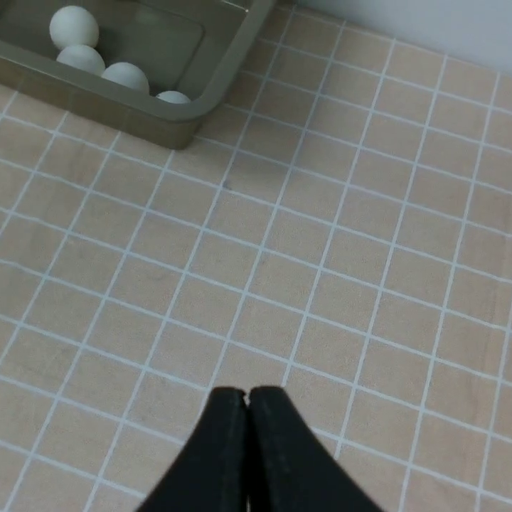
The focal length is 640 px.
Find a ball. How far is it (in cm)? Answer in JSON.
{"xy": [74, 25], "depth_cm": 53.8}
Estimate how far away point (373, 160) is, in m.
0.535
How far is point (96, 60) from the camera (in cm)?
53.1
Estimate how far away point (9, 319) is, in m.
0.467
